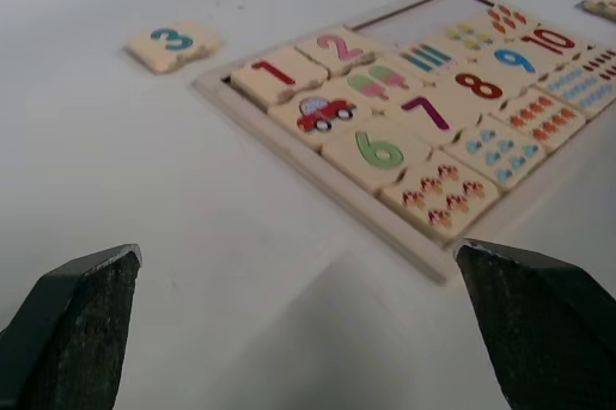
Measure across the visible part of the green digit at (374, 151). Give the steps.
Real size ≈ 1.7 cm
Endpoints: (358, 145), (401, 162)
Apparent size = √((401 − 358)² + (162 − 145)²) = 46 px
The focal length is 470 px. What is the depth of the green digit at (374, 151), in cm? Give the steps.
Depth = focal length × real size / apparent size = 470 × 1.7 / 46 = 17.4 cm
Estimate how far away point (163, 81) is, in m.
0.197
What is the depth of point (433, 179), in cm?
16.4
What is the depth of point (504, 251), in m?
0.089
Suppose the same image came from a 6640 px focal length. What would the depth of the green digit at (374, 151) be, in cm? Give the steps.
Depth = focal length × real size / apparent size = 6640 × 1.7 / 46 = 245.4 cm
